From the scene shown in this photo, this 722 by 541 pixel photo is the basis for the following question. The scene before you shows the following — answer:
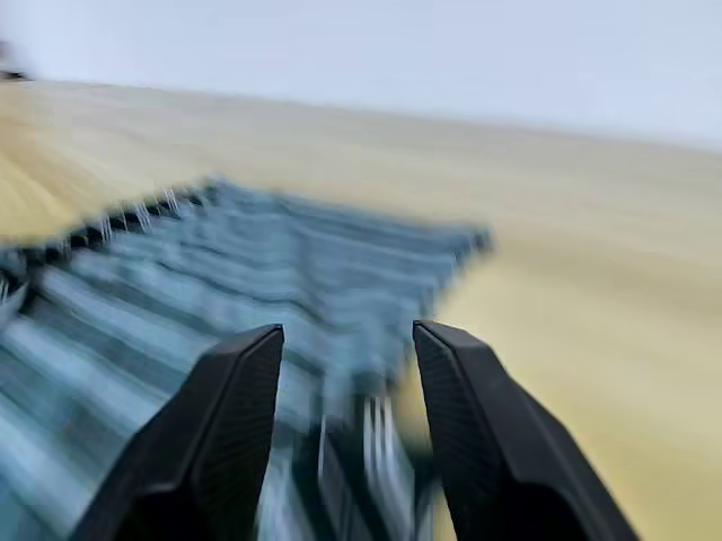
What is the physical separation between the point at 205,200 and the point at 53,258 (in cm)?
12.7

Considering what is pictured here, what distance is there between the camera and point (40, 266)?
0.253 m

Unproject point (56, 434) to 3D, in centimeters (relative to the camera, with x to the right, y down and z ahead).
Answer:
(-13.5, 6.4, 15.1)

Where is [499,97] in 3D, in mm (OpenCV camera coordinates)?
(211, -293, 517)

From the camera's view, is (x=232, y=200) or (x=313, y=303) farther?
(x=232, y=200)

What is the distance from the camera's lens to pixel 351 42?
608 mm

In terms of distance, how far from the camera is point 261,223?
0.945 feet

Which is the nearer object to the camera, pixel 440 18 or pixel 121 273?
pixel 121 273

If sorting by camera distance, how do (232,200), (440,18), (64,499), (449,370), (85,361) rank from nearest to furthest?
(449,370) < (64,499) < (85,361) < (232,200) < (440,18)

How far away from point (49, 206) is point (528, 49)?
602mm

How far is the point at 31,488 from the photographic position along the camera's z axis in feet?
0.440

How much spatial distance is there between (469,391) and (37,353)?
9.29 inches

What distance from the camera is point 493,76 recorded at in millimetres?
507

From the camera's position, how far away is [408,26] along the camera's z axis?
544mm

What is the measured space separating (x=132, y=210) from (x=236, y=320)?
20.4 centimetres

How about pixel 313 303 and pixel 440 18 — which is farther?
pixel 440 18

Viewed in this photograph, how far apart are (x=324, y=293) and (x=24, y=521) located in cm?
16.1

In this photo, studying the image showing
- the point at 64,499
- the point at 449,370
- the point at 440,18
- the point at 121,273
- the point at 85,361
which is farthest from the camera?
the point at 440,18

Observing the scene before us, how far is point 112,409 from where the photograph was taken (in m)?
0.161

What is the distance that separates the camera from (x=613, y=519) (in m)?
0.048

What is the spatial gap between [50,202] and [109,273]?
175 millimetres

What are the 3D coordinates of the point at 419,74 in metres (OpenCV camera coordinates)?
(0.099, -0.360, 0.569)

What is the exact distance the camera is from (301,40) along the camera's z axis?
65.1cm
